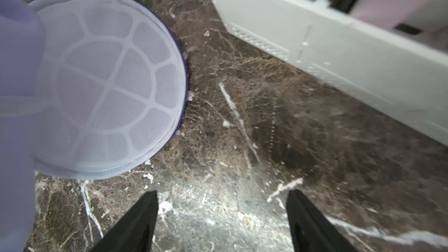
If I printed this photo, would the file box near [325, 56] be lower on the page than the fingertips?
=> No
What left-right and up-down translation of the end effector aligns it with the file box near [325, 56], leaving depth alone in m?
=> 0.072 metres to the right / 0.058 metres up
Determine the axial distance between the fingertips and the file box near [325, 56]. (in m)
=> About 0.062 metres
